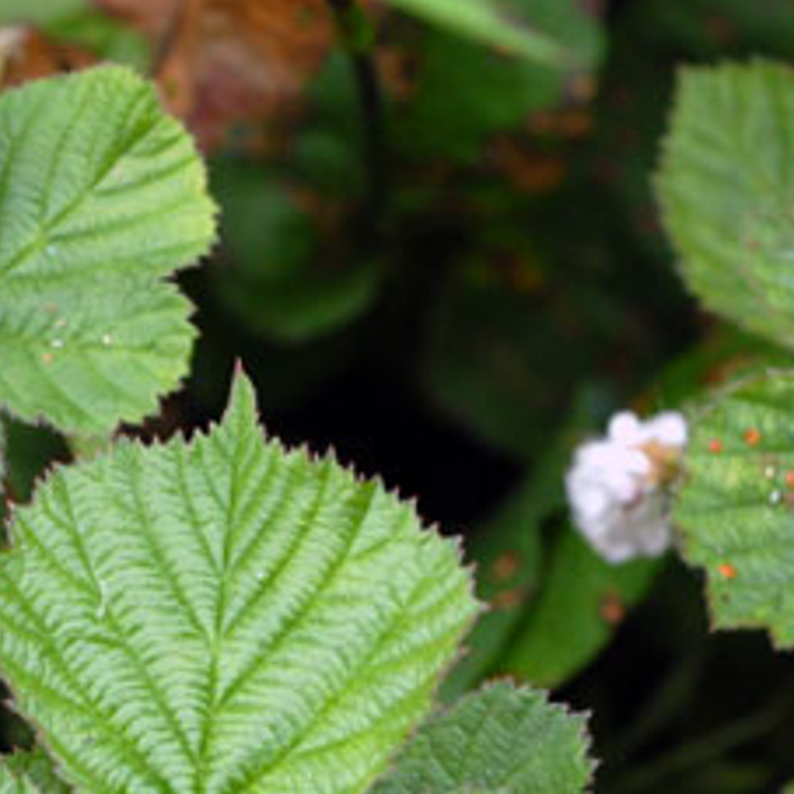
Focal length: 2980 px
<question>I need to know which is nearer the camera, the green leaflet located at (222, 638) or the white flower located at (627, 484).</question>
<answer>green leaflet</answer>
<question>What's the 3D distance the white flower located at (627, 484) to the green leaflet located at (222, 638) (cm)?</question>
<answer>11</answer>
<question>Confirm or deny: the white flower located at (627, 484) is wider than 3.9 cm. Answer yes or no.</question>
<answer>No.</answer>
